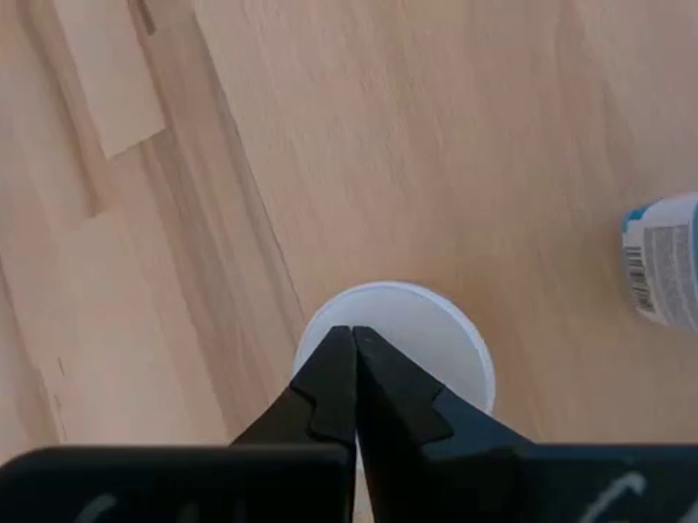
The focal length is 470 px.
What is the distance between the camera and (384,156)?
148 millimetres

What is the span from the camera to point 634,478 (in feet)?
0.12

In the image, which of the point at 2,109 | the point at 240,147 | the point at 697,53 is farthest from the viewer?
the point at 2,109

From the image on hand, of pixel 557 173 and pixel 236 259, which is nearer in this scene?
pixel 557 173

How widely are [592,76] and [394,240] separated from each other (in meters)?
0.07

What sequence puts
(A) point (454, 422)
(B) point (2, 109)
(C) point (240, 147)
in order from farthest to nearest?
(B) point (2, 109), (C) point (240, 147), (A) point (454, 422)

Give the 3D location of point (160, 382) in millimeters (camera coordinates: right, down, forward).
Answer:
(-92, 59, 222)

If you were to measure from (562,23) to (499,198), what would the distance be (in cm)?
5.0

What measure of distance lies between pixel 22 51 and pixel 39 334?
5.77 inches

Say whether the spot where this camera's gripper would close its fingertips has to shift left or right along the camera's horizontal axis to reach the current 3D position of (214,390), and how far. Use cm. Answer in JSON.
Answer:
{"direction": "left", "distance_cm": 6.5}

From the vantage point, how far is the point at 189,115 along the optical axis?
8.24 inches

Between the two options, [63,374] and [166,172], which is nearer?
[166,172]

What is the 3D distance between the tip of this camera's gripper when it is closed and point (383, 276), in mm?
45

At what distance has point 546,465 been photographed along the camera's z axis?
1.43 inches

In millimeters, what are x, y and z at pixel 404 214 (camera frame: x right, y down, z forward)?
(17, -15, 148)

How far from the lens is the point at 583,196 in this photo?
0.450 feet

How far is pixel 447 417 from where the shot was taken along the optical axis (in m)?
0.07

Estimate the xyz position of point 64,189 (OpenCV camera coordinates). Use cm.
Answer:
(-14.3, -3.6, 22.7)

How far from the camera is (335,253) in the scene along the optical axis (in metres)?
0.15

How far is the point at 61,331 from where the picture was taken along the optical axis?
0.23 metres

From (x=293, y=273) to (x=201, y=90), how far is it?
10.6cm

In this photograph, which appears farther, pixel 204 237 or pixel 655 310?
pixel 204 237

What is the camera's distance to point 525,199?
0.14 m

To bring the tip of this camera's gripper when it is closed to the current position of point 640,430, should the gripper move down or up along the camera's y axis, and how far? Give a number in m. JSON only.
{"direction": "down", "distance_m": 0.028}

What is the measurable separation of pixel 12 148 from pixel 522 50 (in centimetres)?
24.4

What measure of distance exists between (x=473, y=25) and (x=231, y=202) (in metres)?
0.12

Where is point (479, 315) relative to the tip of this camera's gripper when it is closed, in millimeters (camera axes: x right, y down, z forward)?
(37, -3, 36)
